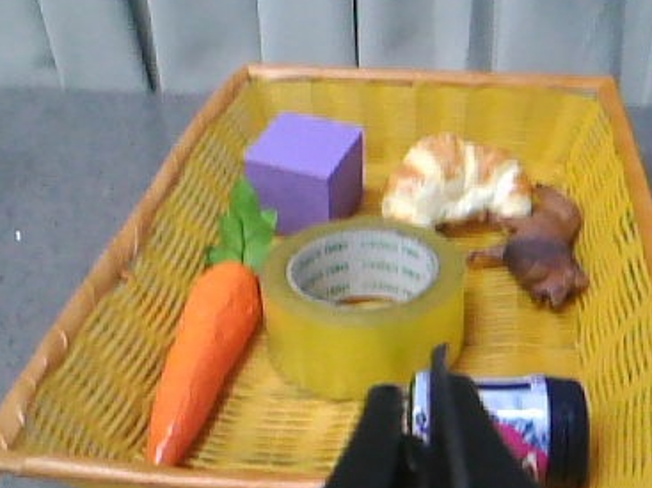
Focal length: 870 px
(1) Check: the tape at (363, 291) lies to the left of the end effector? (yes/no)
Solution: yes
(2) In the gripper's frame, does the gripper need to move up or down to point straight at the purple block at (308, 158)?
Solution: down
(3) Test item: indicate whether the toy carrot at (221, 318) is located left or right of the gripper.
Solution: left
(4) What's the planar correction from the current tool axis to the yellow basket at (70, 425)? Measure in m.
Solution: left: 0.153 metres; down: 0.155 metres
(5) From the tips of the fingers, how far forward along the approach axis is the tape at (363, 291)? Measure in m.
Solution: 0.372 metres
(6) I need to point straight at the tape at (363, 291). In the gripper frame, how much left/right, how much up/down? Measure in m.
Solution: left: 0.031 metres; down: 0.157 metres
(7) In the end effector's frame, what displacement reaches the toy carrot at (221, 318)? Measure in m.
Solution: left: 0.103 metres; down: 0.144 metres; forward: 0.313 metres
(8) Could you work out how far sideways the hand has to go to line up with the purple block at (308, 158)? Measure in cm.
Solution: left: 6.8 centimetres
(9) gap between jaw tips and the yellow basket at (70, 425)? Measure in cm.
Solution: 31.9 centimetres
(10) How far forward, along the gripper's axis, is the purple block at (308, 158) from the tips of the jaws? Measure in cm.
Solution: 42.5 centimetres
